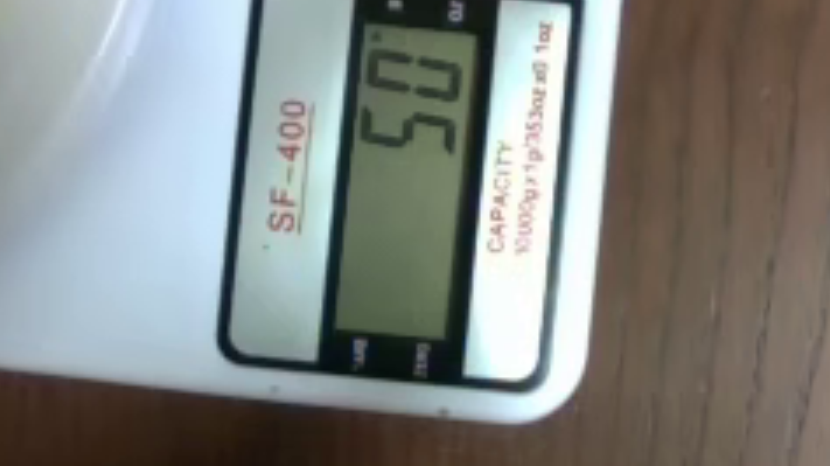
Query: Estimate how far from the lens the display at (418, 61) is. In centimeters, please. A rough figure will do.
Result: Approximately 20 cm.
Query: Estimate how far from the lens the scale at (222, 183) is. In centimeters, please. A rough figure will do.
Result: Approximately 19 cm.
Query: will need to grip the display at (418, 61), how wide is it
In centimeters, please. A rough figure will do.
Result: Approximately 2 cm.
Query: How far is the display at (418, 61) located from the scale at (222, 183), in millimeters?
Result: Approximately 40 mm.
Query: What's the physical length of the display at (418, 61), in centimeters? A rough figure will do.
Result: Approximately 5 cm.
